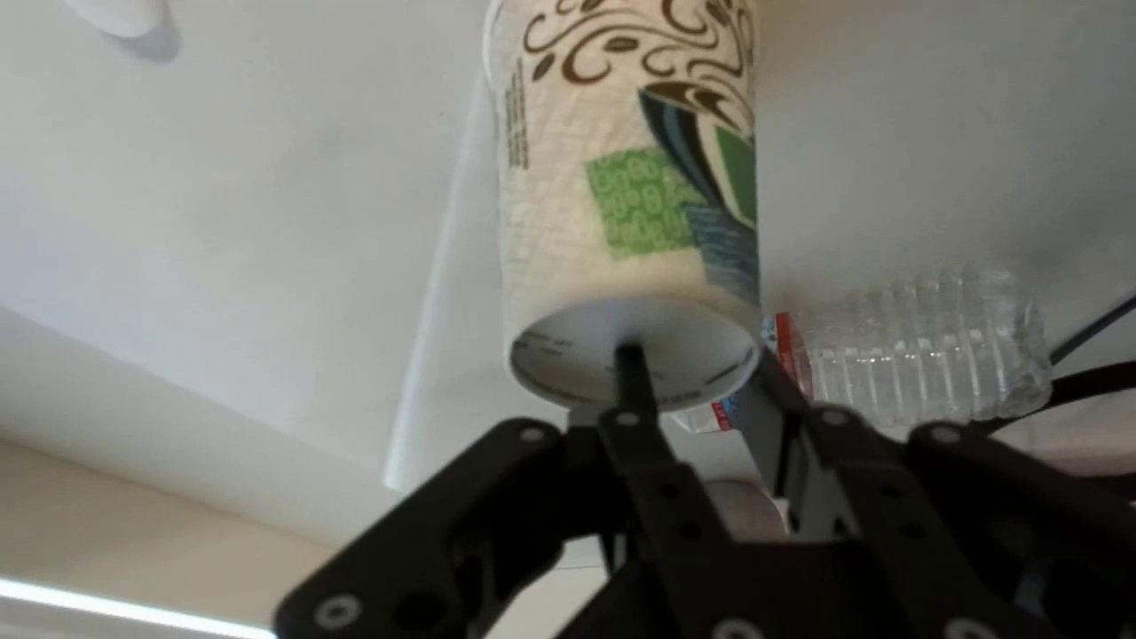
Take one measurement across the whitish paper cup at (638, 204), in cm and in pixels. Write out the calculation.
Physical size ~ 6.0 cm
Opposite edges: (500, 206), (756, 203)
Size in the image = sqrt((756 - 500)**2 + (206 - 203)**2) = 256 px
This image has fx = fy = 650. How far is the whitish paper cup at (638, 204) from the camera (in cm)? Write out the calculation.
Depth = focal length * physical size / size in the image = 650 * 6.0 / 256 = 15.2 cm
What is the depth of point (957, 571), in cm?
7.9
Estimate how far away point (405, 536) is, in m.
0.093
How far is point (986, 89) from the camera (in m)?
0.216
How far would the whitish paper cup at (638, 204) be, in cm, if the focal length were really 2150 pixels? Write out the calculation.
Depth = focal length * physical size / size in the image = 2150 * 6.0 / 256 = 50.4 cm
